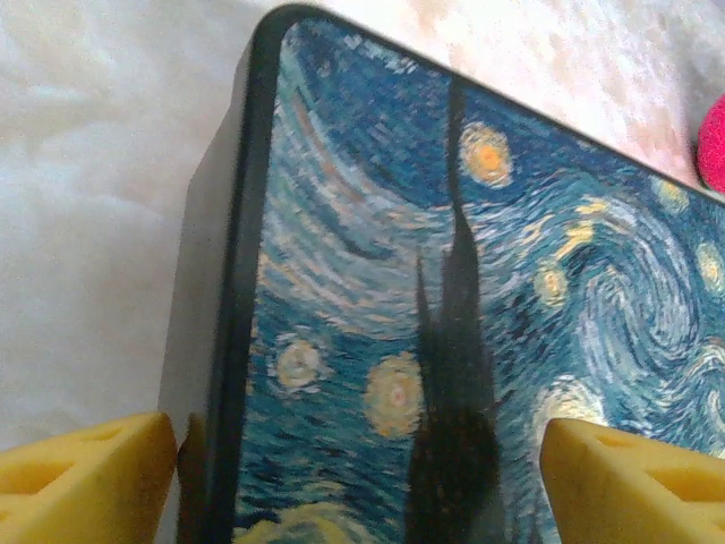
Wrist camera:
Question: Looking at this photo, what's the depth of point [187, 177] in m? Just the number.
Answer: 0.158

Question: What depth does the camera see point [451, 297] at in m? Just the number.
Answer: 0.097

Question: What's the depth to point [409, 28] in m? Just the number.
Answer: 0.226

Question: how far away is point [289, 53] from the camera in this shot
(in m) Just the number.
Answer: 0.087

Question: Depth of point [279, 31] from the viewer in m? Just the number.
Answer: 0.087

